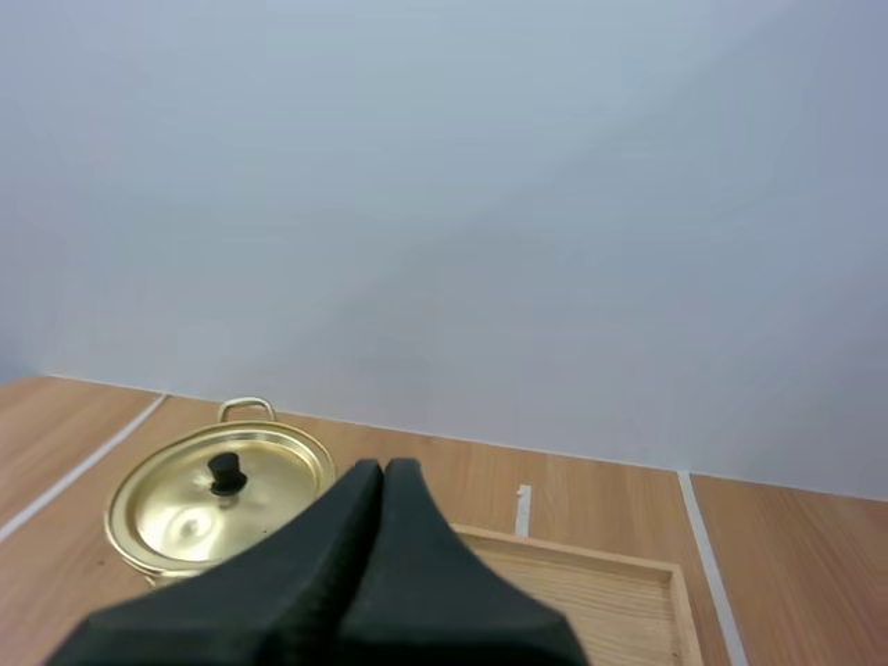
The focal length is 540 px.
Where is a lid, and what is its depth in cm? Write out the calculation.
Location: (236, 479)
Opposite edges: (124, 557), (300, 431)
Size in the image = sqrt((300 - 124)**2 + (557 - 431)**2) = 216 px
Real size ~ 16.6 cm
Depth = focal length * real size / size in the image = 540 * 16.6 / 216 = 41.5 cm
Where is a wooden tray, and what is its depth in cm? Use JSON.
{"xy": [625, 604], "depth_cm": 41.8}
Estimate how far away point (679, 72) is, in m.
0.410
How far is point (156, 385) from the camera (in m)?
0.668
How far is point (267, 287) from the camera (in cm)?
57.3
